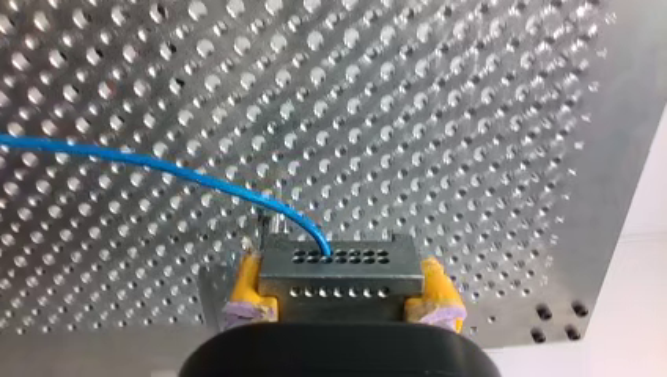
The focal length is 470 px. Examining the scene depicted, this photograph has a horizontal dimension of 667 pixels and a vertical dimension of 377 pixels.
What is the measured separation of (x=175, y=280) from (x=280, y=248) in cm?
25.2

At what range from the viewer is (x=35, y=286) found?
34.9 cm

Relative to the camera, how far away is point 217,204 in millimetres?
316

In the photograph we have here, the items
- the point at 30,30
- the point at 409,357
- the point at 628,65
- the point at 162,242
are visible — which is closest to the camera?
the point at 409,357

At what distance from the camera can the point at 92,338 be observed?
0.38 metres

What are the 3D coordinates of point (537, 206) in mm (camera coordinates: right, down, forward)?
(140, 3, 330)

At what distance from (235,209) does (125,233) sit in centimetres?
8.0

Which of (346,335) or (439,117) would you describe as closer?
(346,335)

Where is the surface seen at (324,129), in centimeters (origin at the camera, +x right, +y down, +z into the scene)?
(-0.7, -4.4, 28.9)

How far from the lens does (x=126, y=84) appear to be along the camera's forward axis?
0.27 meters

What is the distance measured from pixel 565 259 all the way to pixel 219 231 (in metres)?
0.26

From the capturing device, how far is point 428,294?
11.8 centimetres

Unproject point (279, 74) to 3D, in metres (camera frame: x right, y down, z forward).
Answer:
(-0.032, -0.072, 0.269)

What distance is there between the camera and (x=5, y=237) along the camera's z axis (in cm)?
32.6

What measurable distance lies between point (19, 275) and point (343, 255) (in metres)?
0.32

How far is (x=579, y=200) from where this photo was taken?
328 millimetres

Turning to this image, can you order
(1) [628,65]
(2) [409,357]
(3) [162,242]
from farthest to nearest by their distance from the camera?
(3) [162,242], (1) [628,65], (2) [409,357]

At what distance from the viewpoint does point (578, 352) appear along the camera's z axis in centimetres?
53.1

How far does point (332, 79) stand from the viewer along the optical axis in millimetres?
272

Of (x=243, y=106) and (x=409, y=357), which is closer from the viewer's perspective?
(x=409, y=357)

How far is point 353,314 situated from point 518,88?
0.21 meters

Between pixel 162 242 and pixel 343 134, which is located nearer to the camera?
pixel 343 134

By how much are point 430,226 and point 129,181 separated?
0.20m
